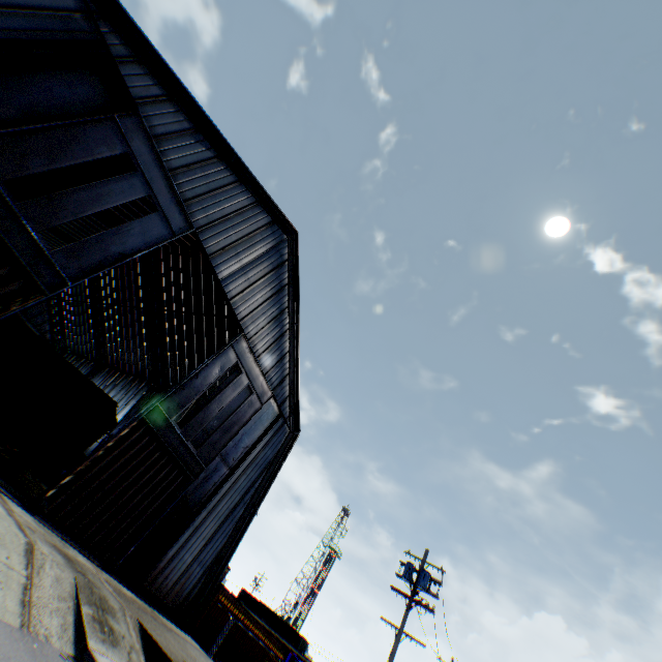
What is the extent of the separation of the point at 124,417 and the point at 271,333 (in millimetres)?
19669

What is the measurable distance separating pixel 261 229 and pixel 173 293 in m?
14.8

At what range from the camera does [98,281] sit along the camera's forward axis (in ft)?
124

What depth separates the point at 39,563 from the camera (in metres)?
7.87

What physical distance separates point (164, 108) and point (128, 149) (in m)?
2.68

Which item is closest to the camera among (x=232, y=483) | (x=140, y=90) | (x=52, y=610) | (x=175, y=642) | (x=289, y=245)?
(x=52, y=610)

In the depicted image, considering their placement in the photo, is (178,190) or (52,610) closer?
(52,610)

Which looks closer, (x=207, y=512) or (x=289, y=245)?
(x=207, y=512)

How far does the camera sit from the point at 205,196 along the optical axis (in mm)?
15430

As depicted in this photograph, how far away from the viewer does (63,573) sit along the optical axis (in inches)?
332

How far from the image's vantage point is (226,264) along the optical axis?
54.8ft

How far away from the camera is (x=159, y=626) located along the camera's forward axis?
12133mm

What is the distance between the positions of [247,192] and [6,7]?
9.51 meters

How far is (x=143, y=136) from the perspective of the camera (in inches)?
507

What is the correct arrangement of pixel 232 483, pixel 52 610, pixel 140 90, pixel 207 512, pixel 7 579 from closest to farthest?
1. pixel 7 579
2. pixel 52 610
3. pixel 140 90
4. pixel 207 512
5. pixel 232 483

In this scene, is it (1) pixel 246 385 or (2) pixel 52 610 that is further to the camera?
(1) pixel 246 385

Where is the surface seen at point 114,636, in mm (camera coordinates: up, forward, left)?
(-7828, 8477, 5549)

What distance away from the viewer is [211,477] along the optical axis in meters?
17.1

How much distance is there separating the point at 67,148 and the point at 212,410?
11.8 m

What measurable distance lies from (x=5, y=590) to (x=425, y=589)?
56.3 ft

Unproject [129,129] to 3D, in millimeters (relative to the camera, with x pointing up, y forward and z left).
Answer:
(7583, 12477, 7583)

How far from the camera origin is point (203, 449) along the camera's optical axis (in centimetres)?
1639

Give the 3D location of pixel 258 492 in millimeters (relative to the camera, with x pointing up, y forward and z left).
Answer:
(-9812, 20062, 4420)
